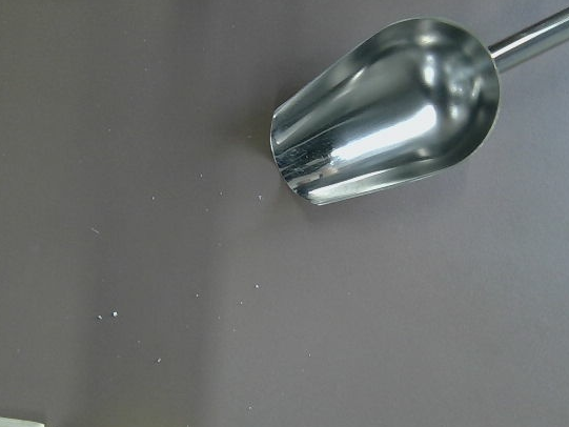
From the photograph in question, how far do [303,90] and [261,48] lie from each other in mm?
50

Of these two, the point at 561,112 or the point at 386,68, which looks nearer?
the point at 386,68

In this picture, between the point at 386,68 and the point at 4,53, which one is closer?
the point at 386,68

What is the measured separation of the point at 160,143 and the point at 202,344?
14.6 centimetres

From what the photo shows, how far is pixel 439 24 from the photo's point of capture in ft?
0.984

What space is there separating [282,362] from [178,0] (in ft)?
0.873

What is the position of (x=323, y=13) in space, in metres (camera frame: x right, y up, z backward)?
(0.027, 0.141, -0.342)

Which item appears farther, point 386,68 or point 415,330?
point 415,330

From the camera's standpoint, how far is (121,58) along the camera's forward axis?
34.2 cm

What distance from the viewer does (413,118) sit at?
319mm

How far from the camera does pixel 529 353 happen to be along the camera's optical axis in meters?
0.348

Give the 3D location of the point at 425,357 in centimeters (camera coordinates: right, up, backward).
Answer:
(10.0, -10.2, -34.7)

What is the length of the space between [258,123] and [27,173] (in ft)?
0.547

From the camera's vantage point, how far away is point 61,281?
34.4 cm

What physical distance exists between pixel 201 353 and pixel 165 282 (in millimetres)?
57

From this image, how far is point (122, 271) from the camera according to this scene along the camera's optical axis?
0.345m

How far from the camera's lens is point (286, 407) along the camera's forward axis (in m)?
0.347

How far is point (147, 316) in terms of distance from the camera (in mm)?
345

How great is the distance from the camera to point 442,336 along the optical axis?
1.139ft

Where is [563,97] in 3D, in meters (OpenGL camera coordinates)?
(0.196, 0.082, -0.344)

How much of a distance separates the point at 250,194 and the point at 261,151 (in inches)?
1.21
